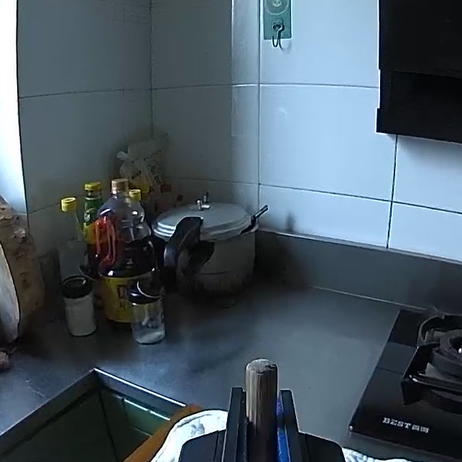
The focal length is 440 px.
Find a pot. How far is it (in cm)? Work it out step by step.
Position in the image: (210, 239)
Edges: (195, 291), (213, 203)
Apparent size = √((213 − 195)² + (291 − 203)²) = 90 px
Real size ≈ 20.1 cm
Depth = focal length × real size ÷ apparent size = 440 × 20.1 ÷ 90 = 98.3 cm
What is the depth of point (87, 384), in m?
0.730
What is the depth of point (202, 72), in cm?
101.3
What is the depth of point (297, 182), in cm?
101.9
